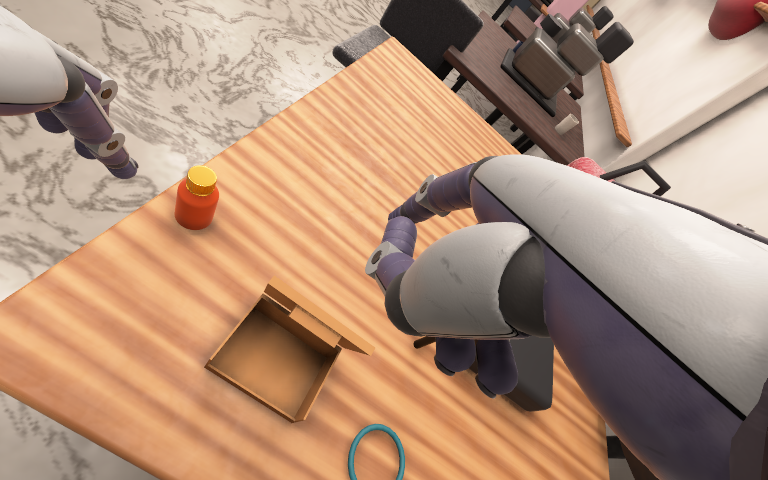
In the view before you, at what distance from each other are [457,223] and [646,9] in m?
3.613

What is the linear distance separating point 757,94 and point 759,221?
813mm

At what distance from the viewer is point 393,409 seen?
2.060ft

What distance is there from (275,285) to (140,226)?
1.005 feet

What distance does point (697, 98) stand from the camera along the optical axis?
5.589 ft

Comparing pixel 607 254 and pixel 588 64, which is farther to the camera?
pixel 588 64

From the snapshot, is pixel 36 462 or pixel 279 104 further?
pixel 279 104

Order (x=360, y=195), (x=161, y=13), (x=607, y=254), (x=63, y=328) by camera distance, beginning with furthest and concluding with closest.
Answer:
1. (x=161, y=13)
2. (x=360, y=195)
3. (x=63, y=328)
4. (x=607, y=254)

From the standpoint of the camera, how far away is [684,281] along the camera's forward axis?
1.98 inches

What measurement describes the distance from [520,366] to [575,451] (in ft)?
0.978

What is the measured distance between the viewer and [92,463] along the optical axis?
2.961ft

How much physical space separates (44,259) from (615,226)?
1.479 meters

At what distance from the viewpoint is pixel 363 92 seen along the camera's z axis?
107.4 centimetres

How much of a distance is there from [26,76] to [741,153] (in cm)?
211.5

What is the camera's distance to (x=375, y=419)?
0.601 metres

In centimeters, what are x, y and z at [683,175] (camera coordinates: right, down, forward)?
(142.5, -30.7, 160.5)

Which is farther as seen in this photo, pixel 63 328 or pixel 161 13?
pixel 161 13

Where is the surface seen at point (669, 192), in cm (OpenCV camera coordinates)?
(136.1, -22.6, 160.9)

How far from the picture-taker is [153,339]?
1.599 feet

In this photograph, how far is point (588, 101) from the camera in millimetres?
2796

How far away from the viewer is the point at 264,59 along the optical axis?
2.030m

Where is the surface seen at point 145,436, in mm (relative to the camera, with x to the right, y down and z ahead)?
(-308, 253, 435)

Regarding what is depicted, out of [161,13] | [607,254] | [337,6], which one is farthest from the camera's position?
[337,6]
